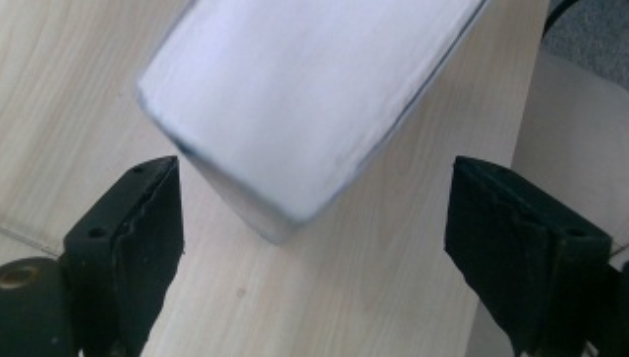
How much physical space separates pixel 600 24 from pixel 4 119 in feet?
4.407

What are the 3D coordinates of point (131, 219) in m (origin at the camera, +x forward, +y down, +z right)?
(0.074, 0.007, -0.033)

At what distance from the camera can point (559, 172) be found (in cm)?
38.6

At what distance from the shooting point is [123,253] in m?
0.069

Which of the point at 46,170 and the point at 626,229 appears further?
the point at 626,229

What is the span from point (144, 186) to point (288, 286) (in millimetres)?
214

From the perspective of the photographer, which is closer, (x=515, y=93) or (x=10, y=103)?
(x=10, y=103)

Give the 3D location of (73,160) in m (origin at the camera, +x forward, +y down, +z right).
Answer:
(0.280, -0.012, -0.166)

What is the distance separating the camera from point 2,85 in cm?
28.2

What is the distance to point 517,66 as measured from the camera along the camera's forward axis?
334mm

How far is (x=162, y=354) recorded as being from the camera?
10.62 inches

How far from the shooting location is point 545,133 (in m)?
0.385

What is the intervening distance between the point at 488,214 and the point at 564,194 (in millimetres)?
347

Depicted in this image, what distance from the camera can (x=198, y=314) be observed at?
10.88 inches

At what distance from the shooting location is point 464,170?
99mm

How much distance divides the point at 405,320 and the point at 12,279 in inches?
10.44

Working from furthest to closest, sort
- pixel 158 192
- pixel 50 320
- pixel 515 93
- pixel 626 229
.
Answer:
1. pixel 626 229
2. pixel 515 93
3. pixel 158 192
4. pixel 50 320

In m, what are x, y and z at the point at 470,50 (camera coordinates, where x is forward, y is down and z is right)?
(0.332, -0.098, 0.117)

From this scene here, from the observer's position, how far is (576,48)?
1134 mm

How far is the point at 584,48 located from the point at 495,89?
3.327 ft

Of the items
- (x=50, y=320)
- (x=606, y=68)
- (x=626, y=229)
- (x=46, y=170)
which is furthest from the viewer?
(x=606, y=68)

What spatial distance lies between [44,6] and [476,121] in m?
0.331
